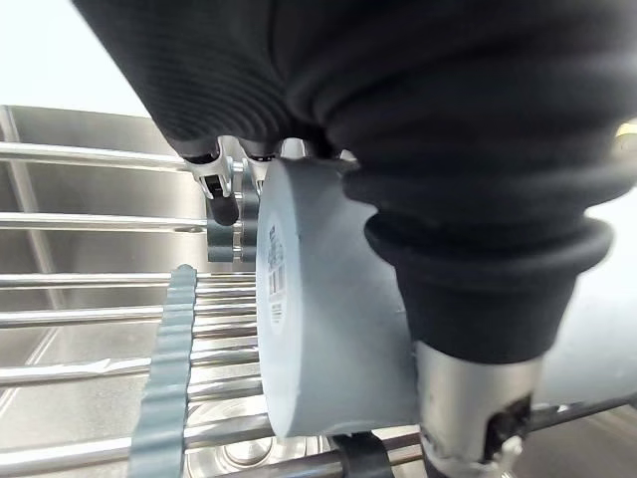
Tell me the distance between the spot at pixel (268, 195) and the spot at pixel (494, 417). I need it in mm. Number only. 84
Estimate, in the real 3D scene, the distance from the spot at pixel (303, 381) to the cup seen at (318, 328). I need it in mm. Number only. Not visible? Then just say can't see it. 15
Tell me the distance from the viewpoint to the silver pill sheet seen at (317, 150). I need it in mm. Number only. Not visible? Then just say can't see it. can't see it
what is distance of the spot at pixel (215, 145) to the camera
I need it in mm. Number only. 112
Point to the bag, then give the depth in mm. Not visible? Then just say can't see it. can't see it
